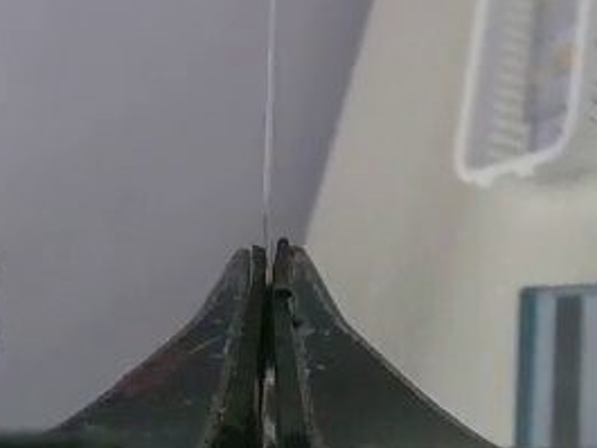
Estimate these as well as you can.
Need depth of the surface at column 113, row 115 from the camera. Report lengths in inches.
32 inches.
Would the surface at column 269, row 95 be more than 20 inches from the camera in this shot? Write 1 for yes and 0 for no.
1
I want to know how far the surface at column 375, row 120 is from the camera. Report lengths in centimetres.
74 centimetres.
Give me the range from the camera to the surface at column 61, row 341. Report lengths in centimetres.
83 centimetres.
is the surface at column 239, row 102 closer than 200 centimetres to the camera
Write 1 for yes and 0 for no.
1
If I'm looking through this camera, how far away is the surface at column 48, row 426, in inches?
33 inches.
